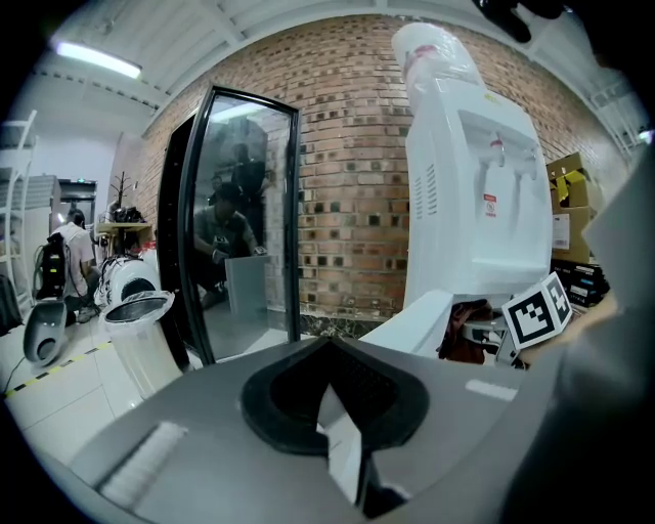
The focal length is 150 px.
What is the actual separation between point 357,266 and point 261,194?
475mm

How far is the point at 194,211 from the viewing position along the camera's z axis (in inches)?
13.88

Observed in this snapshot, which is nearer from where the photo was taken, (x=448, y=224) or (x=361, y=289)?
(x=448, y=224)

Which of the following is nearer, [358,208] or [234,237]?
[234,237]

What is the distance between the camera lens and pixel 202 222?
37.2cm

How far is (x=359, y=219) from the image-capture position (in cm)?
63.6

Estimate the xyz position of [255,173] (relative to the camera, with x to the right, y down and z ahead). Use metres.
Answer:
(-0.240, -0.296, 0.456)

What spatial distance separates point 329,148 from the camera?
2.028 ft

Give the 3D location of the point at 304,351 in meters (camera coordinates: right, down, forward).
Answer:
(-0.013, 0.055, 0.085)

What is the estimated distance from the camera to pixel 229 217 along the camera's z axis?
16.79 inches

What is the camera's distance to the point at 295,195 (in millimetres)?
519

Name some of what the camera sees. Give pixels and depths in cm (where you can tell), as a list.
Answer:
- cloth (463, 348)
- door (420, 317): 15.8 cm

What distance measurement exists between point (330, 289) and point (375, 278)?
21.0cm

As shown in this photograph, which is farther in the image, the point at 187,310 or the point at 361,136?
the point at 361,136

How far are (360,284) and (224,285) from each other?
53.2cm

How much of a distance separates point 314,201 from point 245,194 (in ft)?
1.03

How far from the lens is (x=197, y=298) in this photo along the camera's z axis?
1.215 ft

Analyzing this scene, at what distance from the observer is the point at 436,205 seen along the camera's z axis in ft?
0.91
